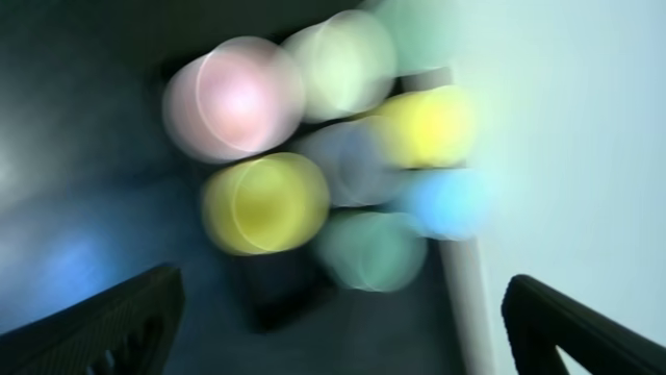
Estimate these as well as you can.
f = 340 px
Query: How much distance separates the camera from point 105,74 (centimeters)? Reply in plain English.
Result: The camera is separated from point 105,74 by 27.8 cm.
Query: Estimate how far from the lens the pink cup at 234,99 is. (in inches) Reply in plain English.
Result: The pink cup at 234,99 appears at a camera distance of 10.6 in.
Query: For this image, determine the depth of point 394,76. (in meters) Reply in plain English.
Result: Along the camera's viewing axis, point 394,76 is 0.382 m out.
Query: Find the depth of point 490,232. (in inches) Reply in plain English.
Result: The distance from the camera to point 490,232 is 20.5 in.
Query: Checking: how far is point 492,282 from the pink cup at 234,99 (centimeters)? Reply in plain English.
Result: The direct distance between point 492,282 and the pink cup at 234,99 works out to 48.6 cm.
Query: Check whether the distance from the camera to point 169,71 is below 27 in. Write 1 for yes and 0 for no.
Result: 1
